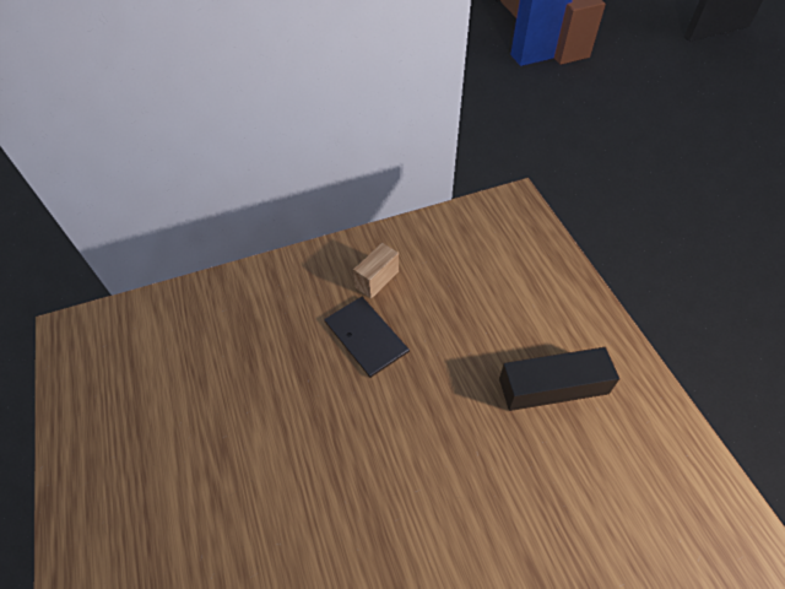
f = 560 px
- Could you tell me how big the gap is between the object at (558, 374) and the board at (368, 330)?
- 128mm.
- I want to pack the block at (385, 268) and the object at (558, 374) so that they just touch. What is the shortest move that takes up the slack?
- 222mm.
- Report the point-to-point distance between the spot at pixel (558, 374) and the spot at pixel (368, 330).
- 266mm.
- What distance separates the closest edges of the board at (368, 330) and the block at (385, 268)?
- 8mm.
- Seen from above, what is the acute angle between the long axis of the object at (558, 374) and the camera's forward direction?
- 82 degrees.
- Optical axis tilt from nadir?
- 35 degrees.
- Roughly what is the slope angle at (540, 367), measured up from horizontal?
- 0 degrees.
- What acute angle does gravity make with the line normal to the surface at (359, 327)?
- 0 degrees.
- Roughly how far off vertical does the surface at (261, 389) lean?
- 90 degrees.
